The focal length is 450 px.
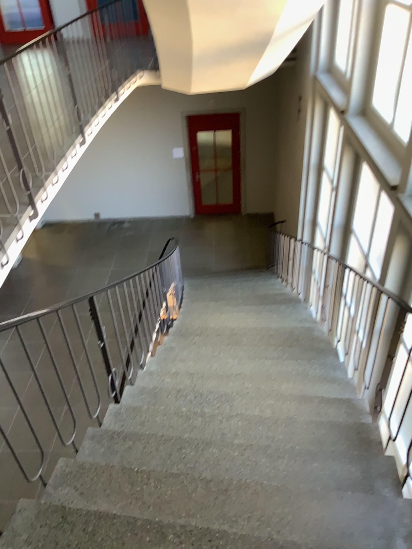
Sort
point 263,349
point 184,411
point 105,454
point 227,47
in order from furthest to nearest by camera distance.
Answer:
point 227,47
point 263,349
point 184,411
point 105,454

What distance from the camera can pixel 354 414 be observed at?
279 cm

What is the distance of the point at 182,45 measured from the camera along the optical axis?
4164 mm

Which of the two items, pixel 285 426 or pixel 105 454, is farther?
pixel 285 426

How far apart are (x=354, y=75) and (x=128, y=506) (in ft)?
13.0

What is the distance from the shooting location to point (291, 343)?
4117 mm

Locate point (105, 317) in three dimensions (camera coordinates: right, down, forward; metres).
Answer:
(-0.60, 0.29, 2.73)

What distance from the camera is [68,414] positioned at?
2.28 m

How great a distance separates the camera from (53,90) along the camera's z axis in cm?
358

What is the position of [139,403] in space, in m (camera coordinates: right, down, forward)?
(-0.43, 0.88, 2.96)

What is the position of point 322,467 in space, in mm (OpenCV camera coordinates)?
(569, 970, 2215)

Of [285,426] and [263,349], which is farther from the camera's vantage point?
[263,349]

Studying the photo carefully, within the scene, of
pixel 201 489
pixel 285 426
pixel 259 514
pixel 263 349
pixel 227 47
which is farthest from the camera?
pixel 227 47

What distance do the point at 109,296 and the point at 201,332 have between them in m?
1.74

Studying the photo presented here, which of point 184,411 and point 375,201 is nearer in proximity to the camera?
point 184,411

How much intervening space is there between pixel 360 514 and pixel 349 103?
11.8ft

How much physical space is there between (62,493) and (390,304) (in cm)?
196

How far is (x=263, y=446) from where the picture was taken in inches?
94.4

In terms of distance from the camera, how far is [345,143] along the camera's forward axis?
4566mm

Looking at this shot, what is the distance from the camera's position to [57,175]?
12.6ft

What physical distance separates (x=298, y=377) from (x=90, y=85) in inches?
133

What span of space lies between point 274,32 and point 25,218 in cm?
286

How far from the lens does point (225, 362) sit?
3689 mm
